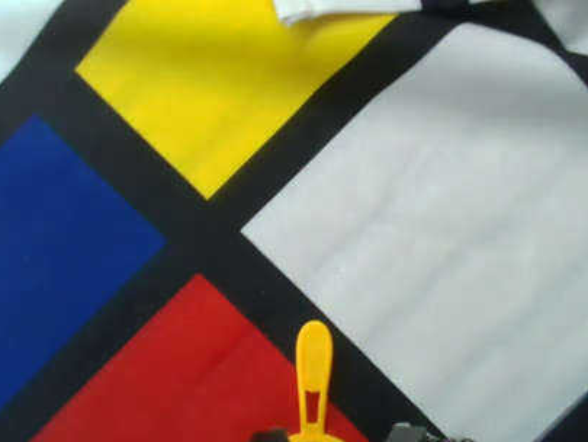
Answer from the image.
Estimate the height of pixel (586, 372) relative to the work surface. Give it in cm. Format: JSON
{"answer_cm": 0.0}
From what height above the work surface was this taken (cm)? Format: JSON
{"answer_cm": 30.1}
